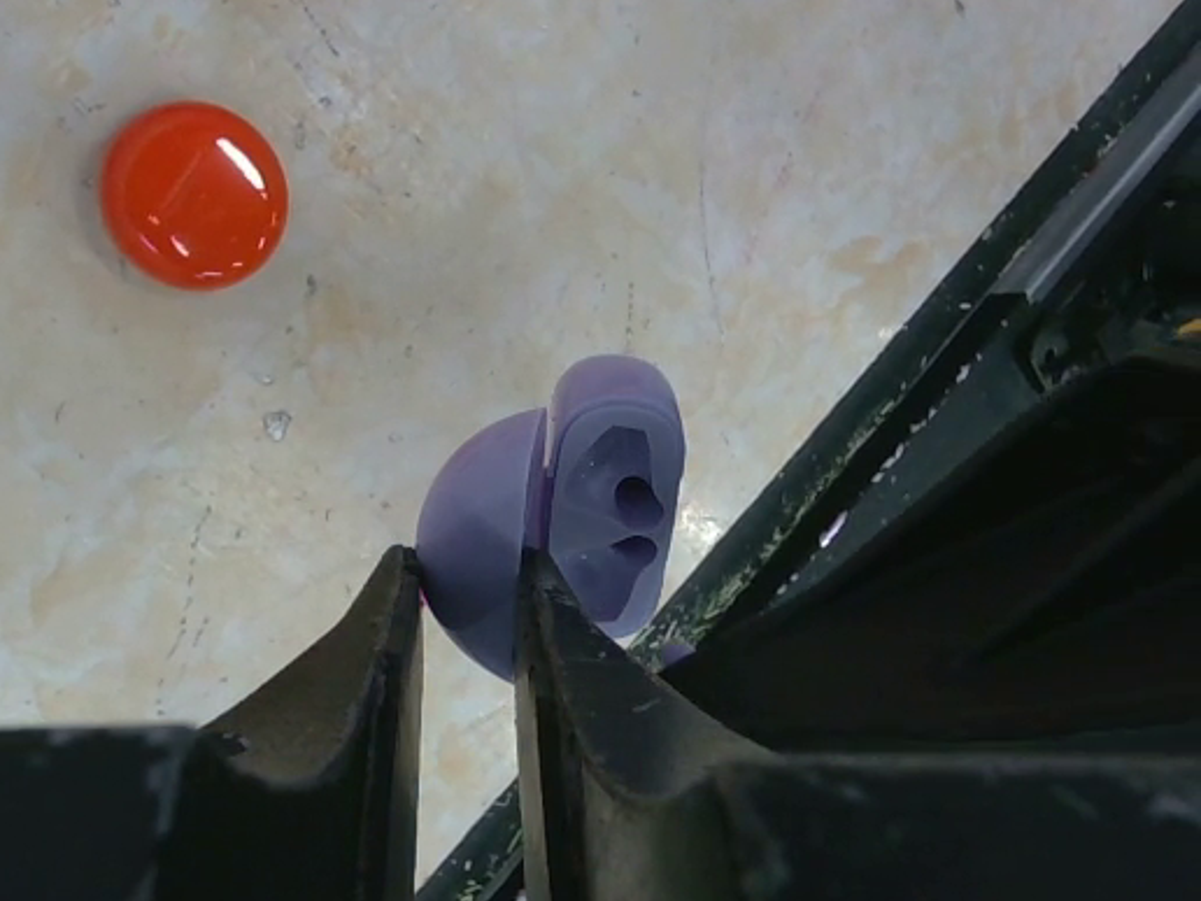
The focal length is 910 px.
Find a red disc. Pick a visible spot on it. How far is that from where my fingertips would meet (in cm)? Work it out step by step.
Where the fingertips would meet: pixel (473, 577), depth ≈ 14.9 cm
Red disc: pixel (194, 192), depth ≈ 23.7 cm
Forward = object depth − fingertip depth = 23.7 − 14.9 = 8.8 cm
Right of the fingertips ≈ -7.2 cm
Down from the fingertips ≈ -8.9 cm
Distance = √(forward² + right² + down²) = √(8.8² + (-7.2)² + (-8.9)²) = 14.4 cm
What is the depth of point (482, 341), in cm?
30.3
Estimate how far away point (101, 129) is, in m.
0.242
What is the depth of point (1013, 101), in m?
0.383
